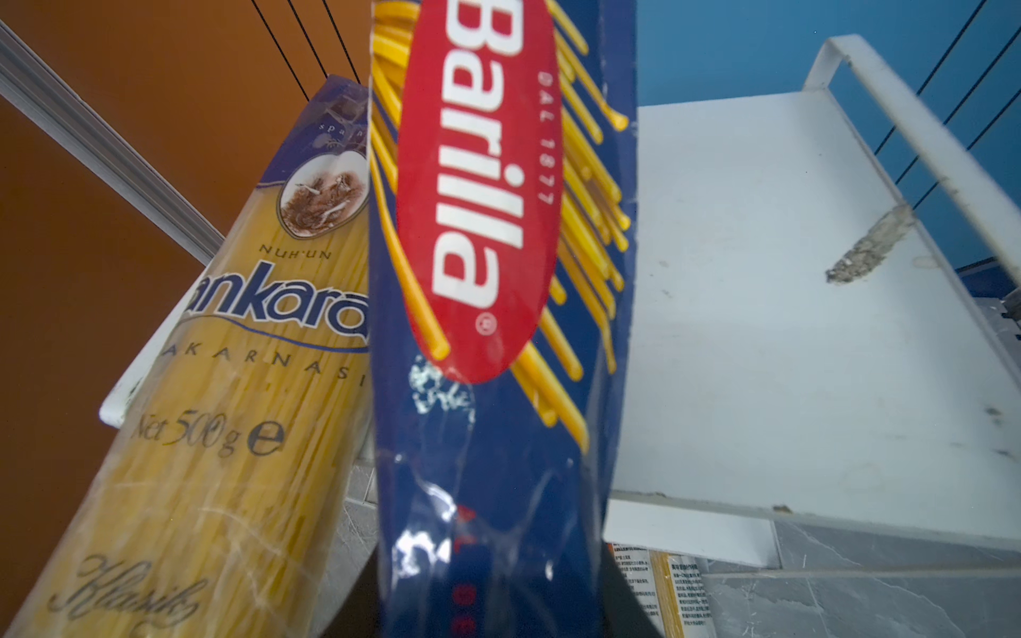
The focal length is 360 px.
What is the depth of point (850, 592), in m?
0.328
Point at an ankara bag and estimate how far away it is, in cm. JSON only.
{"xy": [248, 386], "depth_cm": 11.3}
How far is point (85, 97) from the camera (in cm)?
45.5
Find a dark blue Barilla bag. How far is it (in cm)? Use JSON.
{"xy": [485, 277], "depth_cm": 6.1}
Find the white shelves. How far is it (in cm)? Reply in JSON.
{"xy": [775, 304], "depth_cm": 13.1}
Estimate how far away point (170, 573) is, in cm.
8.7
